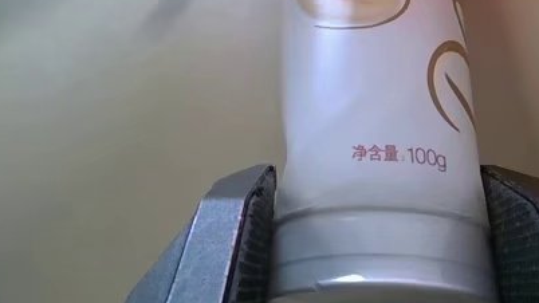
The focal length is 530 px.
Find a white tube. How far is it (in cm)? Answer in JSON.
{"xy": [370, 87], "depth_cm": 9.9}
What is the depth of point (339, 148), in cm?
9.2
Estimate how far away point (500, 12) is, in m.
0.140
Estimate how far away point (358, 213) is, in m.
0.083
